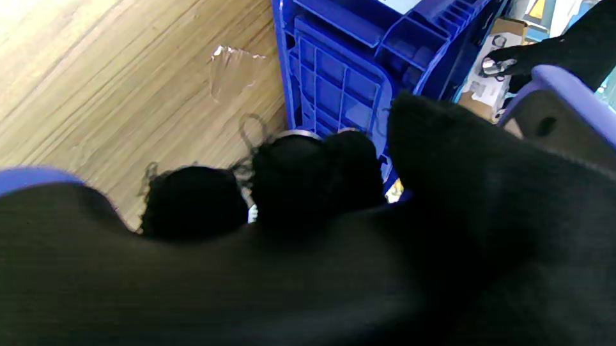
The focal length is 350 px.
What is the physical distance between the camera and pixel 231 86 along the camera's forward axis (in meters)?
0.316

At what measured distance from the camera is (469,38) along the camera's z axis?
1.240 feet

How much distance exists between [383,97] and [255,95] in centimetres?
14.8

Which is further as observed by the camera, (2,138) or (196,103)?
(196,103)

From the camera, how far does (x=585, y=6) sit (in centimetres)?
55.0

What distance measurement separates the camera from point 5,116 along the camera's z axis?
7.49 inches

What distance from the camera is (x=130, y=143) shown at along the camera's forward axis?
0.876ft

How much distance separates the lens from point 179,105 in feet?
0.919

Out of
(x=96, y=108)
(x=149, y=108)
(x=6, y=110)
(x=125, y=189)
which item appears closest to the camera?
(x=6, y=110)

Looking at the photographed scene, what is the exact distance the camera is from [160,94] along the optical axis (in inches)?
10.19

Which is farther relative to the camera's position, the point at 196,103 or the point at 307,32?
the point at 196,103

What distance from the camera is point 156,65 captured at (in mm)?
241

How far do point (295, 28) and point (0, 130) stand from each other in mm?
184

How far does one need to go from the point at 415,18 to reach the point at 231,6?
0.136 metres

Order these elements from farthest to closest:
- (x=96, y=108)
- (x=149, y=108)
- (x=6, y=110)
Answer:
(x=149, y=108) > (x=96, y=108) > (x=6, y=110)

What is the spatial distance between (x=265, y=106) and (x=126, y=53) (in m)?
0.176

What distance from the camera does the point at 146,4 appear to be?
207 millimetres

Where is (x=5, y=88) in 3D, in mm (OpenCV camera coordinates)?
(-144, -41, 181)

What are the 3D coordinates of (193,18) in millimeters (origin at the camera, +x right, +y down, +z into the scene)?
(-77, -105, 239)

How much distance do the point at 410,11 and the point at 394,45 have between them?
3.2cm

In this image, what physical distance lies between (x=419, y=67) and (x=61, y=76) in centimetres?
20.9

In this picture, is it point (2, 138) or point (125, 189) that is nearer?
point (2, 138)

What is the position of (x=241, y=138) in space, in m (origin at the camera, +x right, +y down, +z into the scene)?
(-0.070, -0.038, 0.388)
